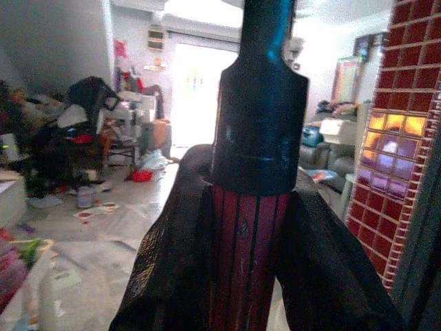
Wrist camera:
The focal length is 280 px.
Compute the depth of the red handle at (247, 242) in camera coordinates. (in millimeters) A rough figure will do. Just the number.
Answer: 70
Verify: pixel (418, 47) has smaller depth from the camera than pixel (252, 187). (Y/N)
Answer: N
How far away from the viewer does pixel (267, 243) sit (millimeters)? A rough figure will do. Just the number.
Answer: 72
